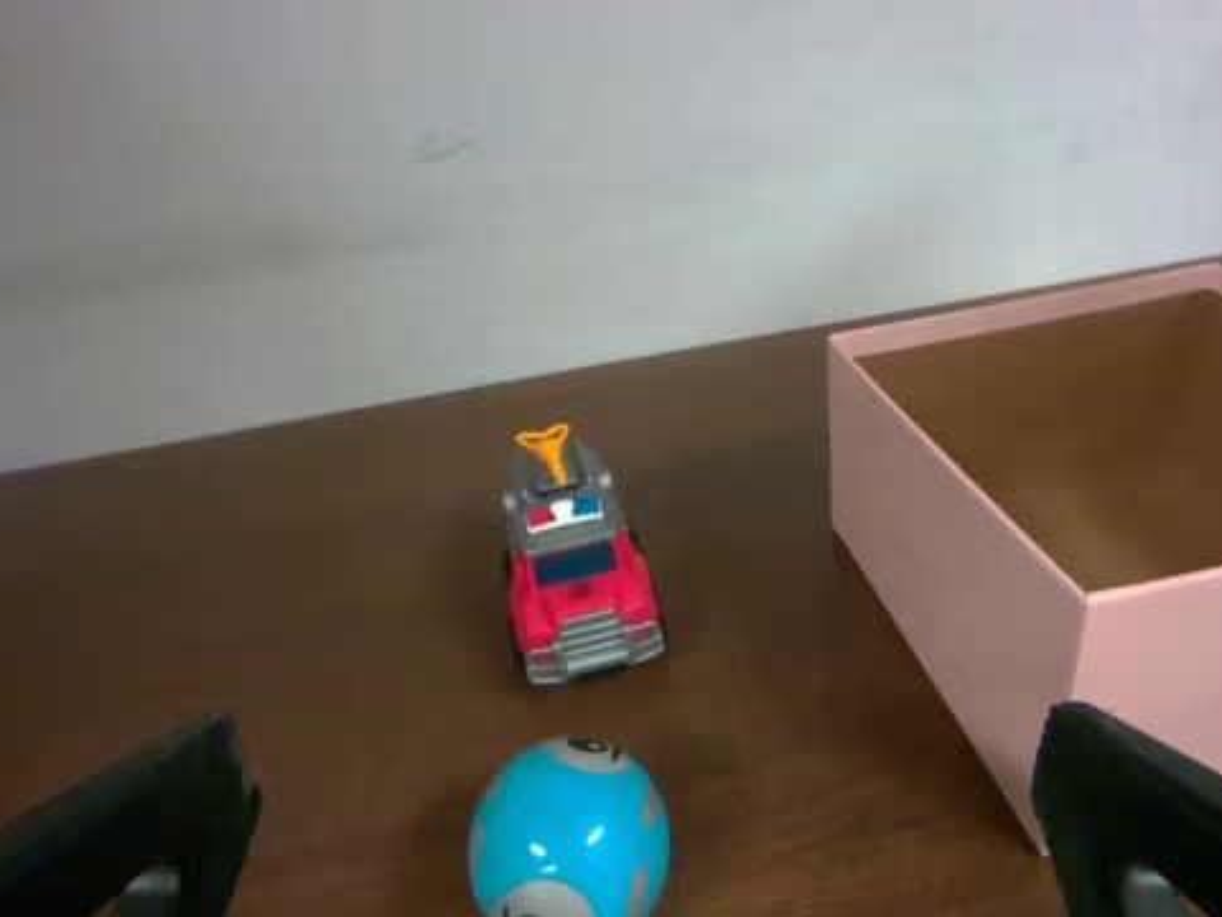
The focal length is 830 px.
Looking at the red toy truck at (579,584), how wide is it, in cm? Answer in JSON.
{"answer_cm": 5}
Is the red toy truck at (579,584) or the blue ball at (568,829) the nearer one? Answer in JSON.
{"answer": "blue ball"}
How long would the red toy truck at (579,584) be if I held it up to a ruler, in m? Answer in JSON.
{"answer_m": 0.11}
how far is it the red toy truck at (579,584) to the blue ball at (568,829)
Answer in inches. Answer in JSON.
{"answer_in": 5}
